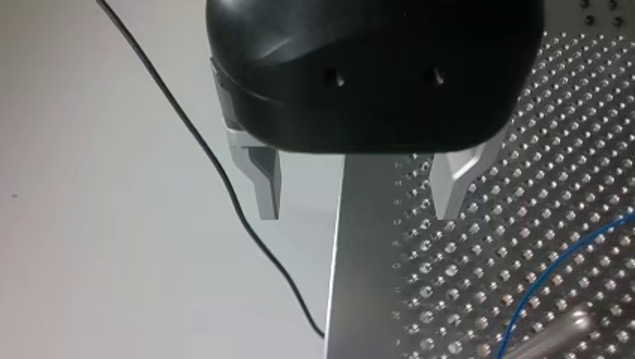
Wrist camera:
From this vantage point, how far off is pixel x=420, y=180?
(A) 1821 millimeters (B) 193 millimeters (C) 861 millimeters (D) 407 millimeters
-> D
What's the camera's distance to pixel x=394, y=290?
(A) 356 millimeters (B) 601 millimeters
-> A
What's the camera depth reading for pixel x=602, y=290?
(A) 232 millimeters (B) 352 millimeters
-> B
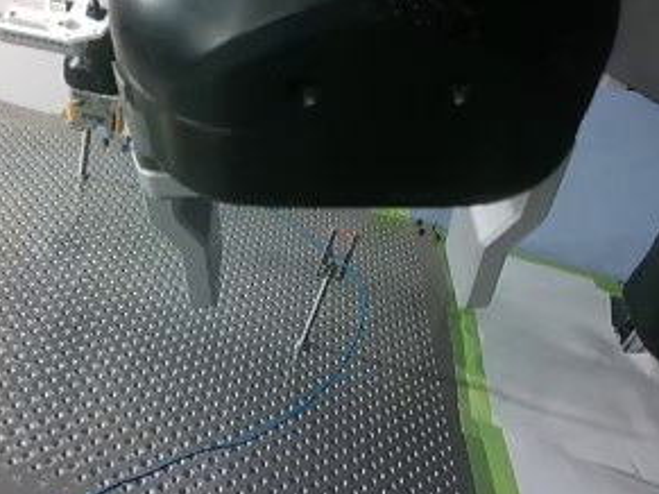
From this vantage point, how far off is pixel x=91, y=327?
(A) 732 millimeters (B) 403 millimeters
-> A
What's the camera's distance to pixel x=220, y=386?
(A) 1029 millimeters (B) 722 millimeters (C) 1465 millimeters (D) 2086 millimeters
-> B
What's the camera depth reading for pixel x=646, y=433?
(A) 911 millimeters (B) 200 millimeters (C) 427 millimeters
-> A
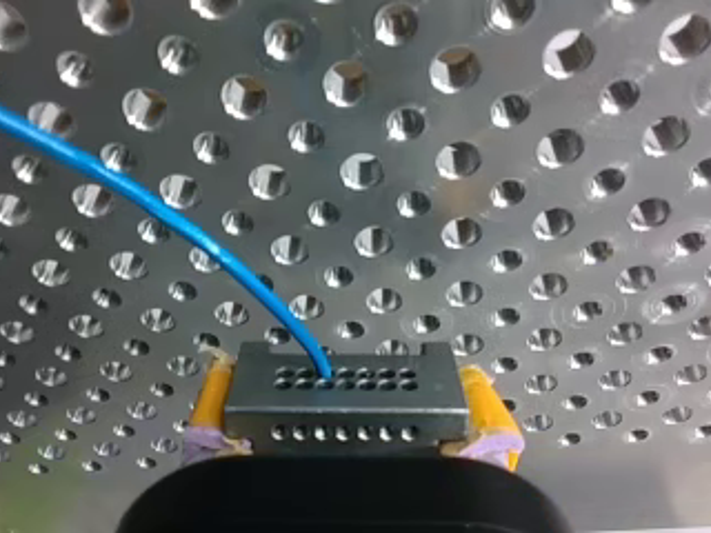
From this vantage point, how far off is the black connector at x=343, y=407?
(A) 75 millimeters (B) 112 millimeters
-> B
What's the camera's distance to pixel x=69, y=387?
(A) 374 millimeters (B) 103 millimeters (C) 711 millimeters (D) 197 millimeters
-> D
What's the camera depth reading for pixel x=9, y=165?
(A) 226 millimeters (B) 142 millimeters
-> B
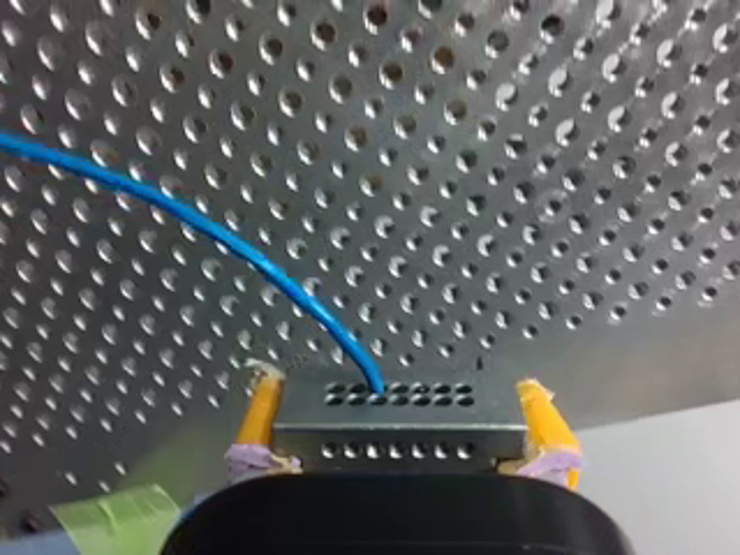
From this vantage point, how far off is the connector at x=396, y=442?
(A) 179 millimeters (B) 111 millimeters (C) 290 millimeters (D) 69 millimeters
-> B
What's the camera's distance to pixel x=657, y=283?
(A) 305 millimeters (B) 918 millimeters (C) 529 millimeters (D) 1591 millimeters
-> A
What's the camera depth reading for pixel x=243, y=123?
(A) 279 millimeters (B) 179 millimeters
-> A
